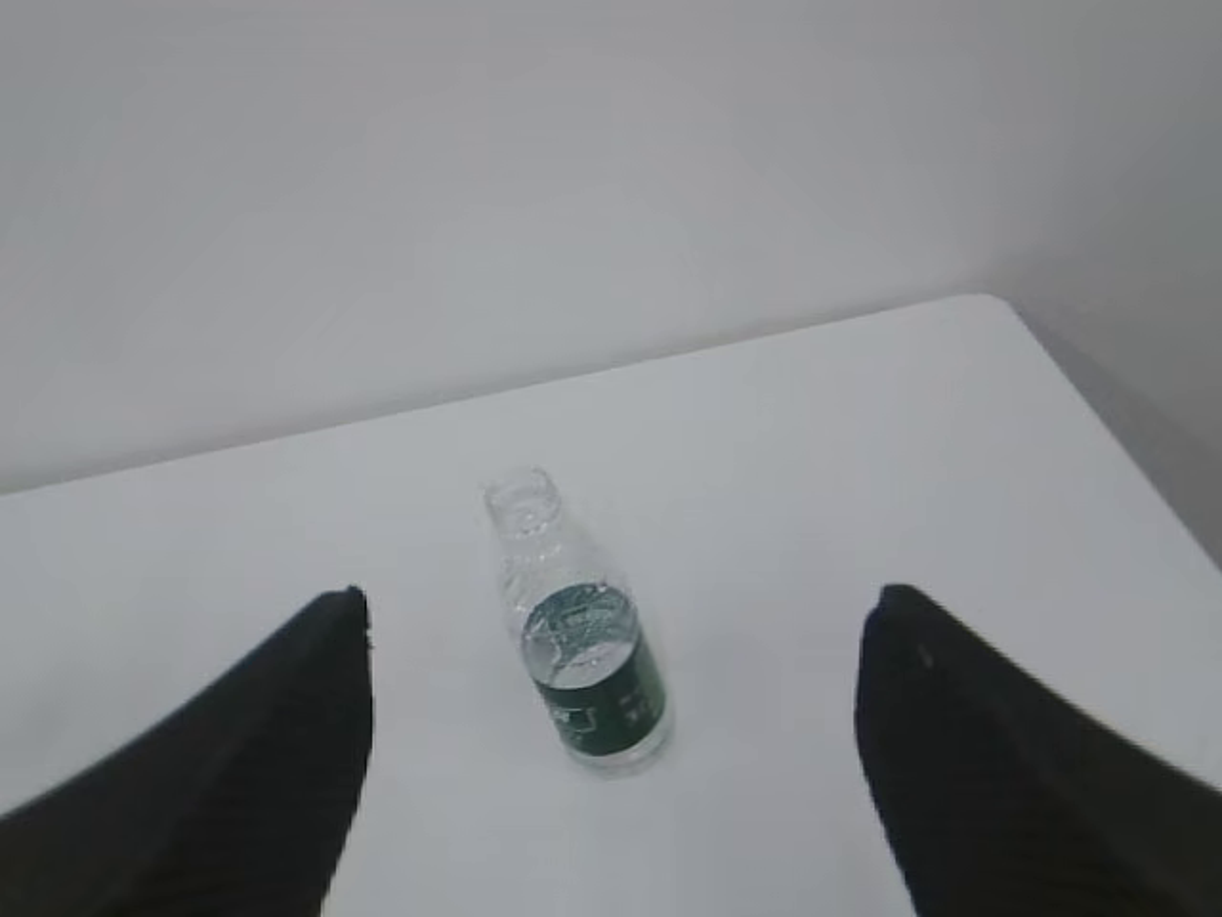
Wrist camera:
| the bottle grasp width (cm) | 5.4 |
